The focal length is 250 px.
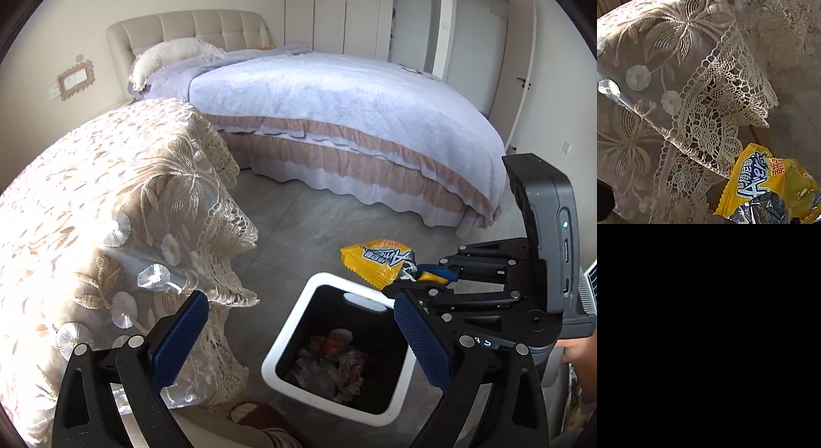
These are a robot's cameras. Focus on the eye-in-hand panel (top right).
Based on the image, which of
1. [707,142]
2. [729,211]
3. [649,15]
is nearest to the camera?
[729,211]

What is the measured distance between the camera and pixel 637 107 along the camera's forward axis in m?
0.229

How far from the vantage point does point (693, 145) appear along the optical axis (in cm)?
26.0

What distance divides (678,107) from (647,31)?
3.26 inches

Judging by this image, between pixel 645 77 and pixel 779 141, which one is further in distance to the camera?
pixel 779 141

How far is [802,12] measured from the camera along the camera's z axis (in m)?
0.324

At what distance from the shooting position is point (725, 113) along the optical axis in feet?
0.939

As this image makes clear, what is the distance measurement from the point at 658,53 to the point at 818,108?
752mm

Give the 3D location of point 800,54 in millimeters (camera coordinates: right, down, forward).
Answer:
(116, -79, 314)

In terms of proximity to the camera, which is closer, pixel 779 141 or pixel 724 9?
pixel 724 9

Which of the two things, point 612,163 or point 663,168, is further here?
point 663,168

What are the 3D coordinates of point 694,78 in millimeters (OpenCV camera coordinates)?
(-16, -34, 254)

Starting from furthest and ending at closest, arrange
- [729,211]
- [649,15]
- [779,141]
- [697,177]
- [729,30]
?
1. [779,141]
2. [697,177]
3. [729,30]
4. [649,15]
5. [729,211]

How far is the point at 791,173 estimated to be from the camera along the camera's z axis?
10.0 centimetres

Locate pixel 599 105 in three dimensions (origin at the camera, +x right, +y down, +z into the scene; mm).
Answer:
(-107, -11, 231)

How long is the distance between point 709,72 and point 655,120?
0.227 feet

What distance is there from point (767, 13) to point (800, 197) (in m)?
0.242

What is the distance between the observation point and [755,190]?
9.6 cm

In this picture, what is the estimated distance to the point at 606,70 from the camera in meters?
0.215

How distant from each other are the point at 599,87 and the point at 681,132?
3.70 inches

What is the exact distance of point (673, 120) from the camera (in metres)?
0.250

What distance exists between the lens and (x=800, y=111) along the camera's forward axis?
86.4 centimetres

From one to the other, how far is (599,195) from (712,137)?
205mm
